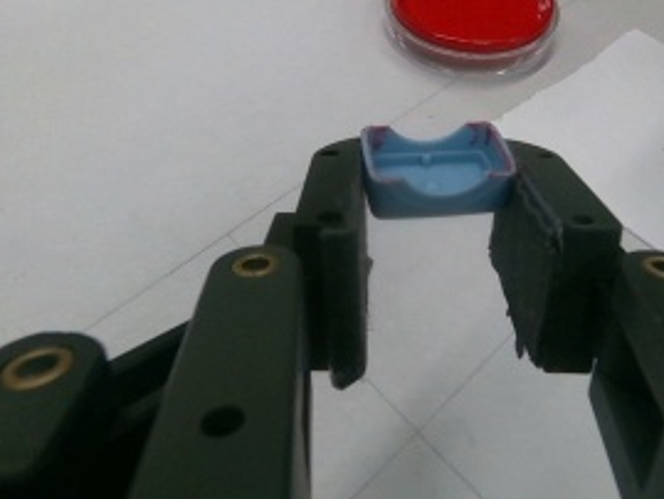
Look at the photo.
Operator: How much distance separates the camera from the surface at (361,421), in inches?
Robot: 6.0 in
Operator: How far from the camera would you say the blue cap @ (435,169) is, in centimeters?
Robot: 8.4 cm
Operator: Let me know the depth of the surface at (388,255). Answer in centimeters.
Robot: 18.2 cm
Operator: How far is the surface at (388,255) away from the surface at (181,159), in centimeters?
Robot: 9.0 cm
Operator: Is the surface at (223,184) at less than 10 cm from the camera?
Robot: no
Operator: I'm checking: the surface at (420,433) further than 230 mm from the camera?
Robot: no
